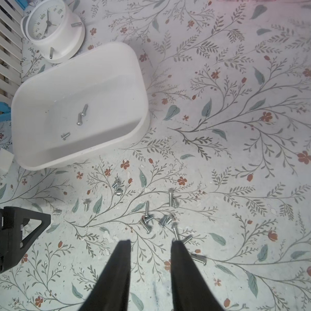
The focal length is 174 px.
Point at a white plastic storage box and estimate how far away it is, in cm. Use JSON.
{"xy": [38, 89], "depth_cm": 33.2}
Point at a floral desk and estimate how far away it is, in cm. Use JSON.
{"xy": [252, 167], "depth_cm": 26.9}
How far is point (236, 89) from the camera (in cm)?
29.5
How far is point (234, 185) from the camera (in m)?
0.270
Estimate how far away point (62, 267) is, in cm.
31.2
